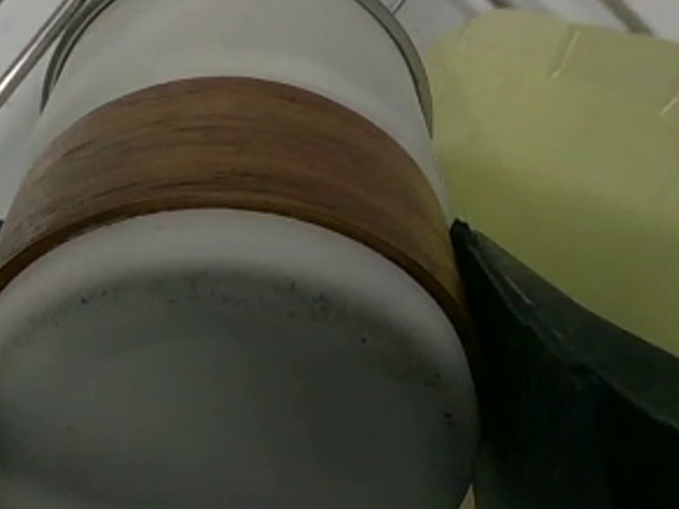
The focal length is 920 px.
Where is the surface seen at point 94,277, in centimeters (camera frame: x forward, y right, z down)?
(9.4, -2.5, 0.2)

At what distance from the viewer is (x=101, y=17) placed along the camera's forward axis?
0.149m

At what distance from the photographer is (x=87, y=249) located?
0.096 metres

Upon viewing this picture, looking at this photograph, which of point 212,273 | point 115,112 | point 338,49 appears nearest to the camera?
point 212,273

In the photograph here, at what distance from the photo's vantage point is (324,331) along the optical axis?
0.323ft

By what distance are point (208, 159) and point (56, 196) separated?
19 mm

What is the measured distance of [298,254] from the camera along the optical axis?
0.097m

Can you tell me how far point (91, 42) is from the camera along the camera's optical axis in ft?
0.469

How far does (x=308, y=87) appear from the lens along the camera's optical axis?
0.404 ft

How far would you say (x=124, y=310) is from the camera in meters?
0.095

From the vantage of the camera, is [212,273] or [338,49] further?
[338,49]

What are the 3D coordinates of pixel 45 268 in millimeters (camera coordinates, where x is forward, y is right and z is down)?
(97, -32, 2)

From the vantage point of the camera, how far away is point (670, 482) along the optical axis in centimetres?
7.0

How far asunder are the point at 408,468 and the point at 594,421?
0.030 metres

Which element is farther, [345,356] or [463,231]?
[463,231]

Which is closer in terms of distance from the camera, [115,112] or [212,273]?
[212,273]

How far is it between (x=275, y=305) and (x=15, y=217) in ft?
0.123

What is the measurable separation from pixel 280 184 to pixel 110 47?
0.164 feet

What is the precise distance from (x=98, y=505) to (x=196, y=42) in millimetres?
63

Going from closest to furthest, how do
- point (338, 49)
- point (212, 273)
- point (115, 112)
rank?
1. point (212, 273)
2. point (115, 112)
3. point (338, 49)

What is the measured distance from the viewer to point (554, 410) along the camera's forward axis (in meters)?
0.097

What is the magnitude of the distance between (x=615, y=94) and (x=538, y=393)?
0.061m

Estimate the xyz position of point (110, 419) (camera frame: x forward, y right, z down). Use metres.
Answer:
(0.103, -0.026, 0.018)
